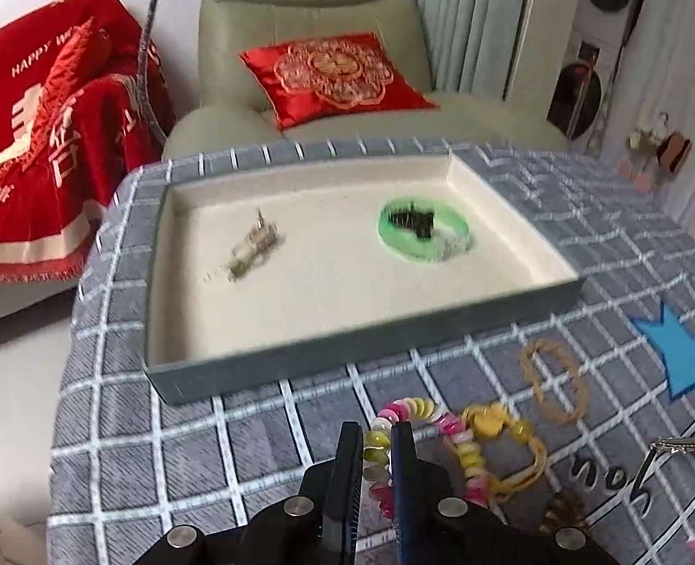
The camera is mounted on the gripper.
Question: Along the viewing direction, how far away is the surface at 607,129?
Answer: 1.911 meters

Question: what is distance of the surface at 336,475 to the camera
Answer: 0.087 meters

Question: is the surface at 374,237 more distant from the lens than the surface at 331,31
Answer: no

Question: How far away from the viewer does the surface at 128,229 sit?
Answer: 0.303 meters

Question: depth of the surface at 383,19
Answer: 1.078 meters

Question: Along the viewing direction, how far away is the surface at 248,119?
Answer: 0.751 meters

